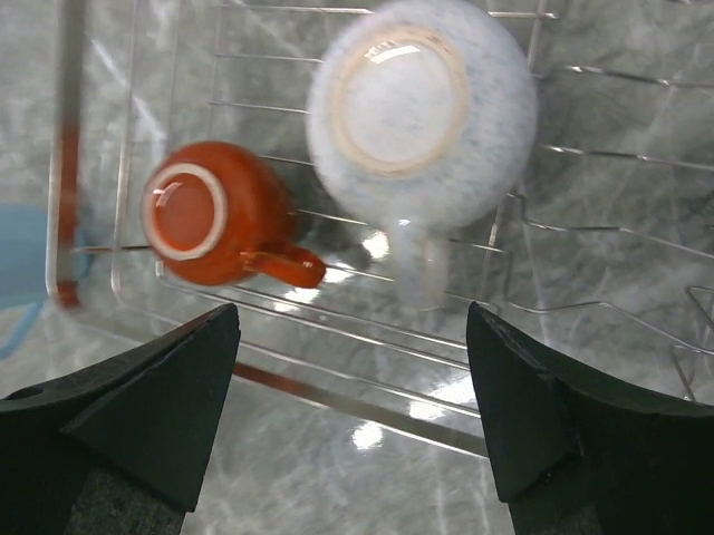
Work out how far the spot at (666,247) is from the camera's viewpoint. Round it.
23 cm
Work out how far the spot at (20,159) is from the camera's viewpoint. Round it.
38 cm
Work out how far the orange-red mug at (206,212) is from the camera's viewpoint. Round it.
22 cm
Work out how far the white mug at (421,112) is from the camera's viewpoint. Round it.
16 cm
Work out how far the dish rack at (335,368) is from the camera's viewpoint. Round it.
30 cm
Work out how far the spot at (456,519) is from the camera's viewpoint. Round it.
29 cm
